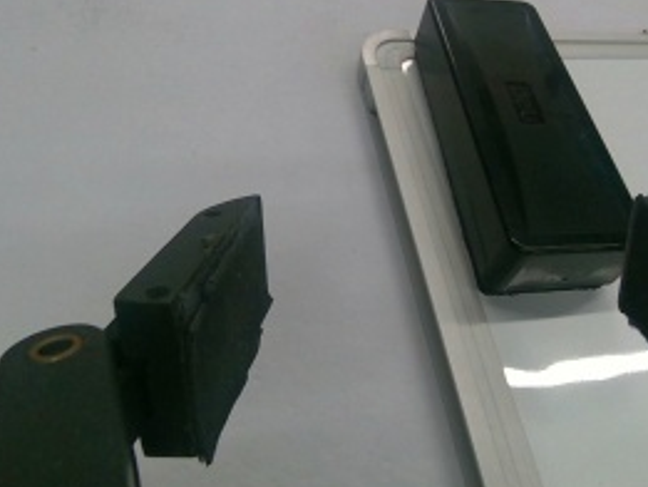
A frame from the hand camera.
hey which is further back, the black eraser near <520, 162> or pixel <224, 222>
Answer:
black eraser near <520, 162>
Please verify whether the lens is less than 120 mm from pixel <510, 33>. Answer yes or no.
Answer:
No
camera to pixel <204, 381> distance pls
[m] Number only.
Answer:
0.075
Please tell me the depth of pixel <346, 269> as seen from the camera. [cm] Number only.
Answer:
18.5
